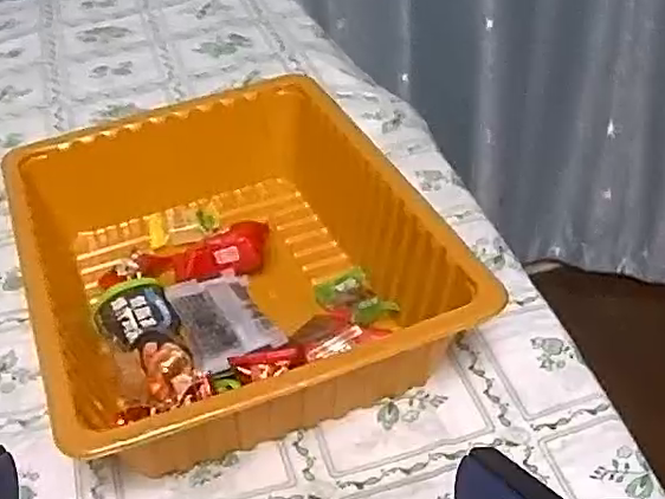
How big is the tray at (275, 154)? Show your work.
True size ≈ 21.8 cm
Edge pixels: (32, 327), (438, 216)
Apparent size = sqrt((438 - 32)^2 + (327 - 216)^2) = 421 px
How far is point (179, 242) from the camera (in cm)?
57.9
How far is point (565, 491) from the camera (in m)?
0.389
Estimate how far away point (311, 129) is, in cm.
58.2
